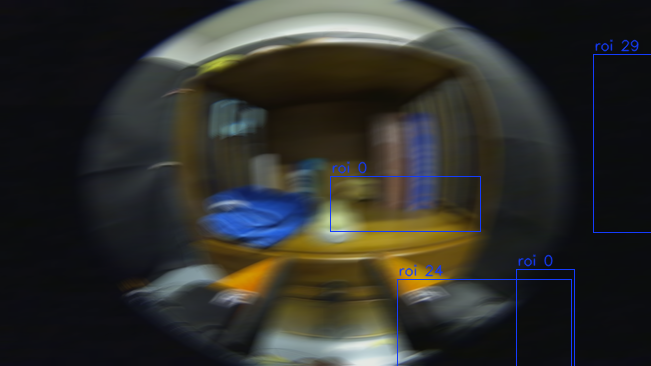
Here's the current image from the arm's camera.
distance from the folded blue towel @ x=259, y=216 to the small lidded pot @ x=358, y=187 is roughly 11.1 inches
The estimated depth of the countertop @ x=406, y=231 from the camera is 10.6 inches.
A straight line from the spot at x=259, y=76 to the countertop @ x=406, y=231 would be 17.9 inches long.
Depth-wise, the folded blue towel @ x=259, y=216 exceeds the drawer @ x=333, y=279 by 1.9 inches.
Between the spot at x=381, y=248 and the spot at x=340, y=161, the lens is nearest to the spot at x=381, y=248.
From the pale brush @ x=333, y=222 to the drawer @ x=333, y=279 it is 4.1 inches.
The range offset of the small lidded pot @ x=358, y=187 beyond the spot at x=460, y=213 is 7.4 inches.
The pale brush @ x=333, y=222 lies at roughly 10.3 inches from the camera.
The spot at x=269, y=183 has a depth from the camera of 19.8 inches.
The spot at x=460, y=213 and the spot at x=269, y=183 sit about 20.8 inches from each other.
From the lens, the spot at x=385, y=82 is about 11.8 inches away.
